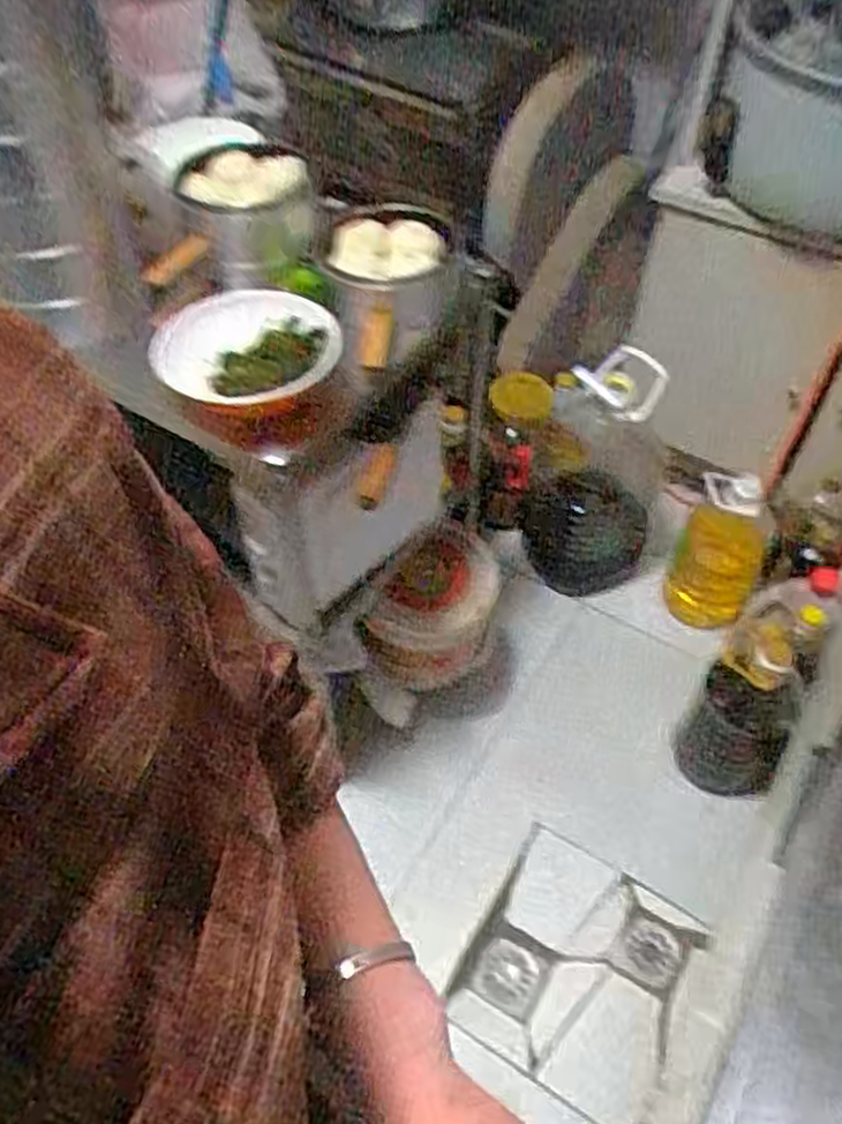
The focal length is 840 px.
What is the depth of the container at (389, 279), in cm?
103.8
